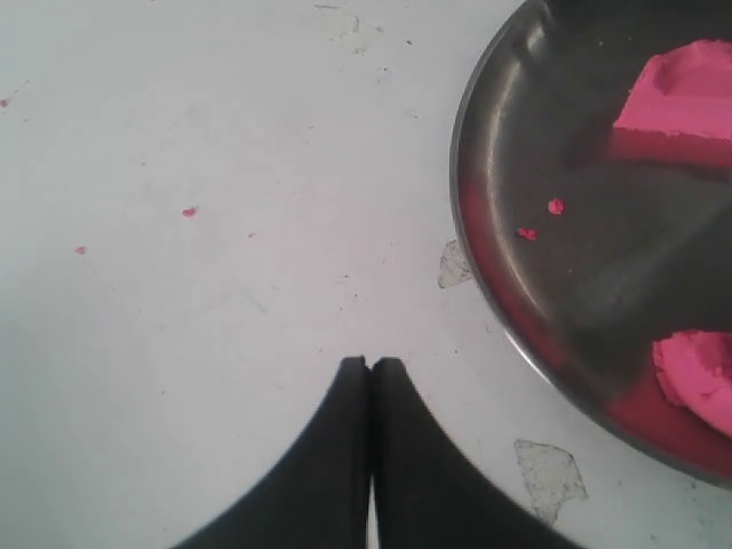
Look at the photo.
From the camera's viewpoint, is the surface at (x=265, y=332) closer in than the surface at (x=373, y=47)? Reply YES or NO.
YES.
Give me the depth of the surface at (x=180, y=271). Reply in plain English.
That's 28.1 cm.
how far away is the surface at (x=514, y=331) from the surface at (x=201, y=437)
Reply in plain English.
Roughly 14.2 cm.
Estimate the camera's range to the surface at (x=201, y=437). Reply in plain English.
About 24.9 cm from the camera.
Estimate how far the surface at (x=373, y=47) lies from the surface at (x=459, y=223) in the physical scene. Reply in plain English.
Around 12.2 cm.
Which is nearer to the camera, would you say: the surface at (x=459, y=223) or the surface at (x=105, y=220)? Reply in plain English.
The surface at (x=459, y=223).
